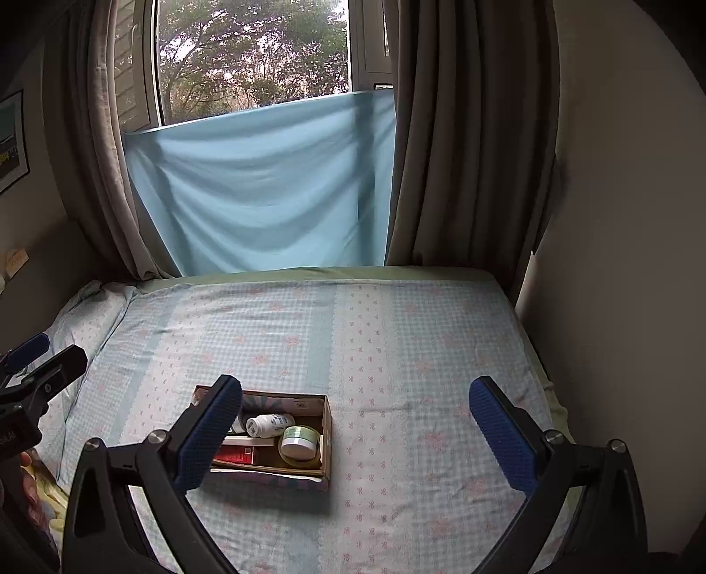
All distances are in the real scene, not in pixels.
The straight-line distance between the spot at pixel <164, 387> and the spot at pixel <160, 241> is 0.842 metres.
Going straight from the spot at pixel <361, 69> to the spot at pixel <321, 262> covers 0.852 metres.
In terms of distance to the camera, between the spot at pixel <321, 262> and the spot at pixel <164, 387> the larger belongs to the spot at pixel <321, 262>.
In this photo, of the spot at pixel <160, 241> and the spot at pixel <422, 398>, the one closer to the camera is the spot at pixel <422, 398>.
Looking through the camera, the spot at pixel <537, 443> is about 0.064 metres away.
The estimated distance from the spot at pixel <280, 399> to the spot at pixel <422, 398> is 0.323 metres.
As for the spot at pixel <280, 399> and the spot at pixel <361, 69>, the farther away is the spot at pixel <361, 69>.
